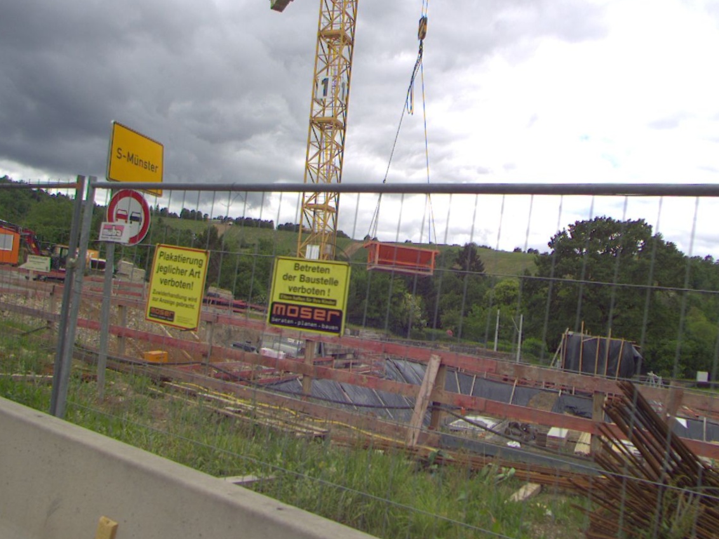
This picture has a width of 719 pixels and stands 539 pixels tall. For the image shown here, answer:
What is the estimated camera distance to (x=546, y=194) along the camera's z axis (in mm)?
2169

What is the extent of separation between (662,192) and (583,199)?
25 cm

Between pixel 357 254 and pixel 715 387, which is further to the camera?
pixel 715 387

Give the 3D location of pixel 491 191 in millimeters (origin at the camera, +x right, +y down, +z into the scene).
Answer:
(477, -271, 2274)

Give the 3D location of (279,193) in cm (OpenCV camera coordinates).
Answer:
(-35, -32, 284)

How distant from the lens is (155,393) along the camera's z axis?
7879mm

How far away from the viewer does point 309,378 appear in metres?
8.99

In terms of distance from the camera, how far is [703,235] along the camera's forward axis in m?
1.90

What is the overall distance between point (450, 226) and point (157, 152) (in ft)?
19.0

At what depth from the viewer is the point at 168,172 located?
7461 mm

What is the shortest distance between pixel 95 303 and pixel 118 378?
18.6 feet

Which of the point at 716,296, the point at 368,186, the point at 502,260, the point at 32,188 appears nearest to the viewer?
the point at 716,296

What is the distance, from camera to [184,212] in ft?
10.4

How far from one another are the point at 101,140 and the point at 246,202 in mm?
4377

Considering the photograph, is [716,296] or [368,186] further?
[368,186]

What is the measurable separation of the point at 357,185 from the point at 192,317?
3.57ft

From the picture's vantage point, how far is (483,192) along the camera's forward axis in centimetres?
228

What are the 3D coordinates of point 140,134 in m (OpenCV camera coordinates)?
(-2.38, -1.40, 7.03)

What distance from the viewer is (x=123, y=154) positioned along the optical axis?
22.2 feet

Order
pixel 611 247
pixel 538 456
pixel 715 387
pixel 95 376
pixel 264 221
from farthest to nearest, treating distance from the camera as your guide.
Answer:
pixel 611 247 → pixel 715 387 → pixel 538 456 → pixel 95 376 → pixel 264 221

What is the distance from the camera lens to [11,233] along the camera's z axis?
49081mm

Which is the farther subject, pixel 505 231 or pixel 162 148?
pixel 162 148

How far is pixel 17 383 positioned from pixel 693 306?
6.13m
